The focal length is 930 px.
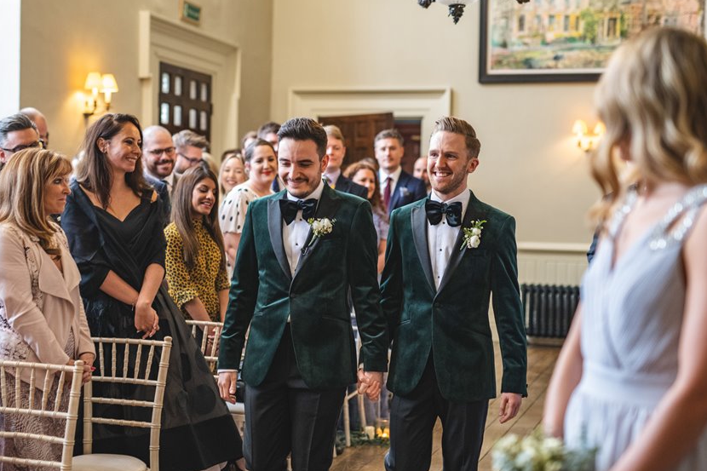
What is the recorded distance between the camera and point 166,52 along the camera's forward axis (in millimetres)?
9501

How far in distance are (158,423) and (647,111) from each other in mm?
2354

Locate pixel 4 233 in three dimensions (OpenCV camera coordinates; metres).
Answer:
(-1.28, -0.01, 3.40)

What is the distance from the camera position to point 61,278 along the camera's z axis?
3491mm

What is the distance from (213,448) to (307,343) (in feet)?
2.86

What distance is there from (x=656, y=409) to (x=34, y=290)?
2507 mm

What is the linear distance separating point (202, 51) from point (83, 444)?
24.1 feet

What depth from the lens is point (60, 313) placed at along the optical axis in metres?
3.50

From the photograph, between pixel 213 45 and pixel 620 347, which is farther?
pixel 213 45

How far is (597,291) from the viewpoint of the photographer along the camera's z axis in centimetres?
175

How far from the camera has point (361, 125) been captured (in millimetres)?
11374

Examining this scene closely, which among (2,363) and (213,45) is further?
(213,45)

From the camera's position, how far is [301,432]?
3.33 metres

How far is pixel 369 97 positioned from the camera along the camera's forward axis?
38.3ft

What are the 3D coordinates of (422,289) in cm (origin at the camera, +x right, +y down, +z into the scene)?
(25, 20, 344)

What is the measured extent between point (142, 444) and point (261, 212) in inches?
41.0

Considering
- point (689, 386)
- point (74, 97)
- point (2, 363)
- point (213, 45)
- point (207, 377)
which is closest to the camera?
point (689, 386)

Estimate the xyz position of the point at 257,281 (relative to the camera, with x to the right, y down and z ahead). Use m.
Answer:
(-0.37, 0.18, 3.57)

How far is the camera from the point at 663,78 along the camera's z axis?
1611mm

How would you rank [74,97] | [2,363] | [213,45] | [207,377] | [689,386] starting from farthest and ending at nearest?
[213,45] → [74,97] → [207,377] → [2,363] → [689,386]

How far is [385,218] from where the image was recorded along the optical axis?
6.59m

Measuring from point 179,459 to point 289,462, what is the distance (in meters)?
1.39

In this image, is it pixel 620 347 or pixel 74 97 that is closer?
pixel 620 347
